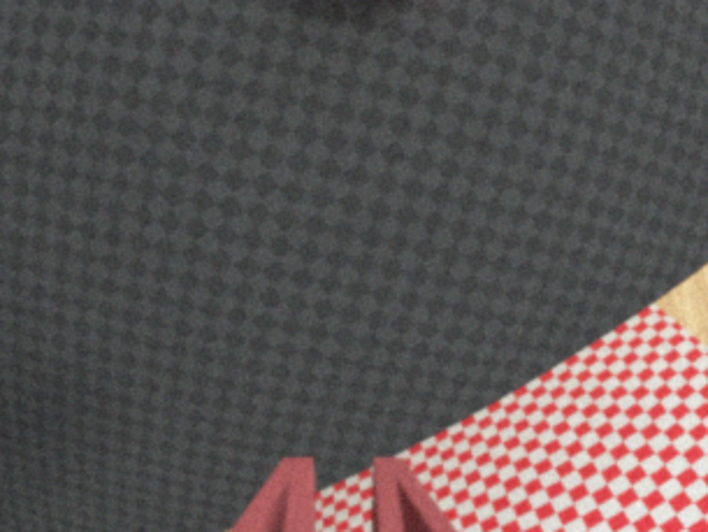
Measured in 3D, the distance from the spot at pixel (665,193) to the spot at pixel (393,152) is 5.8 in.
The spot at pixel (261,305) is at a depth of 10.4 in.
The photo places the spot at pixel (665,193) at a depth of 10.2 in.
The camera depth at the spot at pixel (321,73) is 9.0 in.
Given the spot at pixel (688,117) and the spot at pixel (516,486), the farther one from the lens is the spot at pixel (516,486).
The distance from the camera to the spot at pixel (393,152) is 9.6 in.
